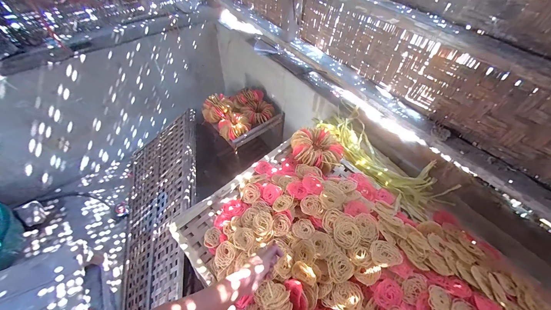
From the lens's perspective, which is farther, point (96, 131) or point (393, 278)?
point (96, 131)

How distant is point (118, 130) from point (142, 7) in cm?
88.8

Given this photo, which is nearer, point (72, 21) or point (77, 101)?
point (72, 21)

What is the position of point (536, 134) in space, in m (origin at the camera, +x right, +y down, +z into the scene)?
(0.753, -0.061, 0.670)

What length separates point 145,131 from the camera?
1.865 m

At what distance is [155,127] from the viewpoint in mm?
1880

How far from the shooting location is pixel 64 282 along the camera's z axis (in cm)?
106.4

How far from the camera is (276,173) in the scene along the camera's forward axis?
83.7cm

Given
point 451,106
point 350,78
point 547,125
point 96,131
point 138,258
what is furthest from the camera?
point 96,131

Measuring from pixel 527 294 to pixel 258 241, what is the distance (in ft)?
2.337

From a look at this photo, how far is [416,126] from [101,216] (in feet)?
6.567

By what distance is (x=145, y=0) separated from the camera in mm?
1323

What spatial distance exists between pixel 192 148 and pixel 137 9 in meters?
0.848

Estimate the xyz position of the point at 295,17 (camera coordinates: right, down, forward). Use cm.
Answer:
(9.5, -64.6, 109.0)

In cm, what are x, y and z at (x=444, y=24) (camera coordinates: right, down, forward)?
(48.3, -37.5, 66.4)

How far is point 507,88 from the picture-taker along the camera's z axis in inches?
26.20

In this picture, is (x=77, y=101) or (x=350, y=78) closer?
(x=350, y=78)

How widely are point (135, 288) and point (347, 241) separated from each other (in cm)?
118.8

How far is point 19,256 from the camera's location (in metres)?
1.491

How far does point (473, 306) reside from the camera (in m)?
0.516

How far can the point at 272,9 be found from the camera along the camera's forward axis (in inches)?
48.80

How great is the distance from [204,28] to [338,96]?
1060 mm

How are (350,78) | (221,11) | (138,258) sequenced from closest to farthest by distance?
1. (350,78)
2. (138,258)
3. (221,11)
